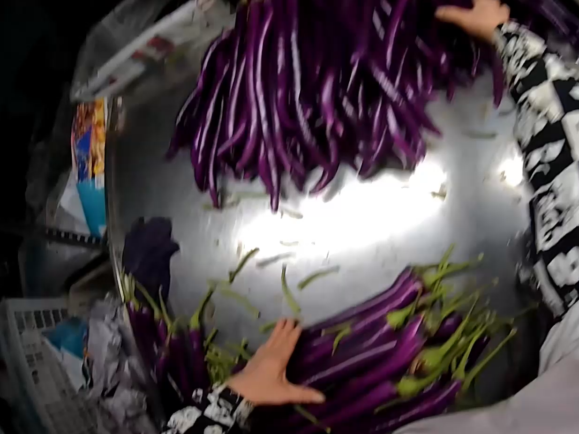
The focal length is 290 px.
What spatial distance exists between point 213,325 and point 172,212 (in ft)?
0.835

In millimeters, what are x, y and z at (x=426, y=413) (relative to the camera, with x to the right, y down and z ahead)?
(163, 265, 283)

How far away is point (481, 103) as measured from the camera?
43.6 centimetres

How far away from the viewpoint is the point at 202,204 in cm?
58.4

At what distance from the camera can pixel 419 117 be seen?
1.327ft

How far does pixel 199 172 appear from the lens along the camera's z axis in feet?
1.800

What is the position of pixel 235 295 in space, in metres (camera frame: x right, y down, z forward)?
(-0.109, 0.148, 0.536)

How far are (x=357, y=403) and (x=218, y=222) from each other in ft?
1.337

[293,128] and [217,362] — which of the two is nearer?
[293,128]

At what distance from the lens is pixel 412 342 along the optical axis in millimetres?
297

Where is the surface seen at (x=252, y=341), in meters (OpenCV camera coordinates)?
(-0.078, 0.232, 0.507)

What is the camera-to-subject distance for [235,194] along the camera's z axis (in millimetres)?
564

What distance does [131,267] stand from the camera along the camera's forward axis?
582 mm

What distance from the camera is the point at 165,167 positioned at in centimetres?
64.6

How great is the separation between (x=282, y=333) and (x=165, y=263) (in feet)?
1.014

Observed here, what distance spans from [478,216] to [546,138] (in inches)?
11.36

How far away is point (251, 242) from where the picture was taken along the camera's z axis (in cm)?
54.0

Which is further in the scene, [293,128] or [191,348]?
[191,348]

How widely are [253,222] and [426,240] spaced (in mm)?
311

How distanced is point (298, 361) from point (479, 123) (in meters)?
0.539
